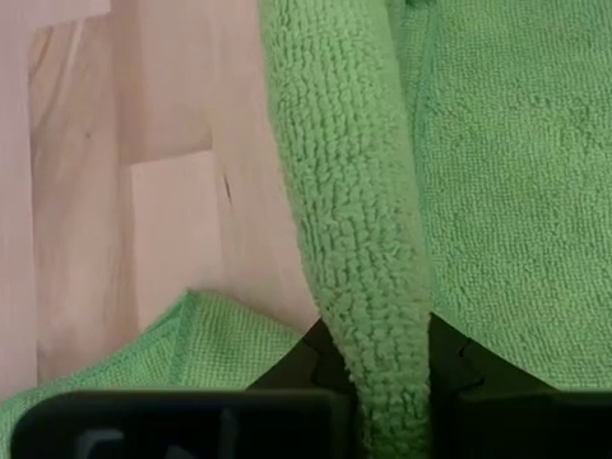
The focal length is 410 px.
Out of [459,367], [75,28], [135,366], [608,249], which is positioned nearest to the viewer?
[459,367]

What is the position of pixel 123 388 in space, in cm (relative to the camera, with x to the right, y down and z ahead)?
(-7.6, 6.6, 17.8)

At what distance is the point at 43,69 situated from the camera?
216mm

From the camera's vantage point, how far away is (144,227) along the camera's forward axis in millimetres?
193

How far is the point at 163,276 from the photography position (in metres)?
0.188

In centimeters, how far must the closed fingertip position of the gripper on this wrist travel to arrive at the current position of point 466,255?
6.9

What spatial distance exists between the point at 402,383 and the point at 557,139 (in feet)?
0.450

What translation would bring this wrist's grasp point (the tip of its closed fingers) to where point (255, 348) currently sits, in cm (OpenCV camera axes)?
(-3.9, 2.9, 6.1)

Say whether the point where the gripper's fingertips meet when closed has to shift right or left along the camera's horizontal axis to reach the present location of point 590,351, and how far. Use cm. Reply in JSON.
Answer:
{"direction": "right", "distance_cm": 8.7}

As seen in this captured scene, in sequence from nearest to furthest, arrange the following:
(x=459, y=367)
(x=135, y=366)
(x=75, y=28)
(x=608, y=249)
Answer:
(x=459, y=367), (x=608, y=249), (x=135, y=366), (x=75, y=28)

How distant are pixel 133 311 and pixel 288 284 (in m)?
0.072

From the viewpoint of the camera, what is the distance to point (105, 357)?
0.189 meters

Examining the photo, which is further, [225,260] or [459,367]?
[225,260]

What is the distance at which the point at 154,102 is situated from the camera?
0.200 meters

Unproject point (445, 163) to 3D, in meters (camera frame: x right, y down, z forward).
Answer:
(0.057, -0.027, 0.166)

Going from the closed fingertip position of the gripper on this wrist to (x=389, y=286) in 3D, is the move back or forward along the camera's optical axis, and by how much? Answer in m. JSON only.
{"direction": "back", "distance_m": 0.036}

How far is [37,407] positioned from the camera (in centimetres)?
3.7

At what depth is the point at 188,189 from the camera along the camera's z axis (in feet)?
0.626

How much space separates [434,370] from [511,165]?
0.399 feet

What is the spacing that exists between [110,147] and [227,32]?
0.077 meters

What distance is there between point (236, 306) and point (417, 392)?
4.64 inches

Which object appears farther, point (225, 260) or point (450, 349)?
point (225, 260)

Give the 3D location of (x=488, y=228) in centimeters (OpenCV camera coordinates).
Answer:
(7.3, 0.0, 16.0)

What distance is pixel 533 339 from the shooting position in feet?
0.492

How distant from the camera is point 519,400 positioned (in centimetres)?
4.4

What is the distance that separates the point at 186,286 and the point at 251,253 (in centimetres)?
3.3
